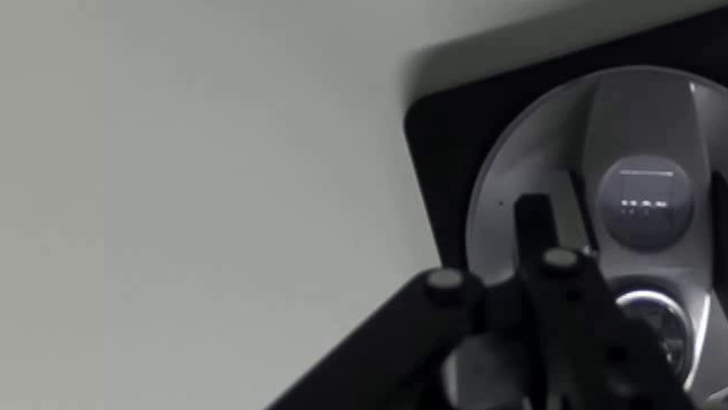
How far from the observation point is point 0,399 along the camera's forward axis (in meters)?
0.23

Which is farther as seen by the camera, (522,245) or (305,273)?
(305,273)

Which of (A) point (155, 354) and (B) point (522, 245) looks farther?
(A) point (155, 354)

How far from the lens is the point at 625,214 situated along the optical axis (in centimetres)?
15.6

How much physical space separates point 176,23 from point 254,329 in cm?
8.0

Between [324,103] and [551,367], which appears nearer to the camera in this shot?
[551,367]

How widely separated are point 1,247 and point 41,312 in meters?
0.02

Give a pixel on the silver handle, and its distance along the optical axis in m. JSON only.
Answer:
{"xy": [649, 156], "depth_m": 0.156}

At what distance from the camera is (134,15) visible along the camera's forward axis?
204mm

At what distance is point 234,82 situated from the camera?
0.20m

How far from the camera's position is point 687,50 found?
0.17 metres

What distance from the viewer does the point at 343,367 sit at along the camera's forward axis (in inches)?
4.09

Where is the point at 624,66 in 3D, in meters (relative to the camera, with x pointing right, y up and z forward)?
(0.060, 0.032, 0.170)

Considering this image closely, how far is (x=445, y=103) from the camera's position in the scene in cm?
18.3

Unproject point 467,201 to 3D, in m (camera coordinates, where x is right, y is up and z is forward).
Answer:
(0.025, 0.001, 0.182)

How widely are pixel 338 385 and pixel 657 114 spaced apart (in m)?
0.10

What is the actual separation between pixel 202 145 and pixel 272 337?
2.04 inches

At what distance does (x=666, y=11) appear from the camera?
17.2 cm
